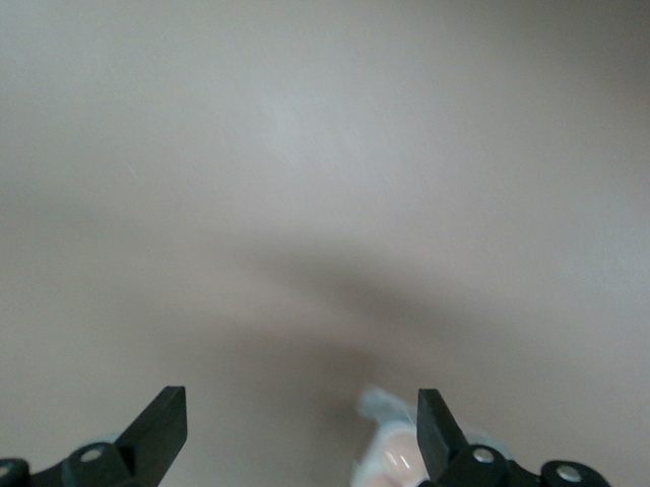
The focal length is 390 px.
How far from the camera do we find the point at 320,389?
394 mm

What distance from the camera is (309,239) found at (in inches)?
14.74

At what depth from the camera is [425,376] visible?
387 millimetres

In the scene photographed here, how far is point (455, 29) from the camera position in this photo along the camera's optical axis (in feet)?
1.125

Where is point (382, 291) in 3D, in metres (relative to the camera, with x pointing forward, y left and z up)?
(0.378, -0.052, -0.042)

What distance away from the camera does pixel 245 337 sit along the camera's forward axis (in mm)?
390

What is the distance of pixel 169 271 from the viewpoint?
385mm

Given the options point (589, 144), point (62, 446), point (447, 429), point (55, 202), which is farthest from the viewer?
point (62, 446)

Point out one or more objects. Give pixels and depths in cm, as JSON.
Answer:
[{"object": "box", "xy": [391, 457], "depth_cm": 34.7}]

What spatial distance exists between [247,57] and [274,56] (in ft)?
0.082

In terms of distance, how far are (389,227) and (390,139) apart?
0.265ft

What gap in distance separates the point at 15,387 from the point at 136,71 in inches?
13.64

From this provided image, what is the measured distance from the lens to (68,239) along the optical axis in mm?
385

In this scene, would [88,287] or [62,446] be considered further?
[62,446]

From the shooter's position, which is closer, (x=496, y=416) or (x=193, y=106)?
(x=193, y=106)

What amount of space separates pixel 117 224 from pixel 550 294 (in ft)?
1.385

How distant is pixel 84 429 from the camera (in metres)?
0.412

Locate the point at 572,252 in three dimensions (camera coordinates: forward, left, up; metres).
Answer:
(0.365, -0.228, -0.004)
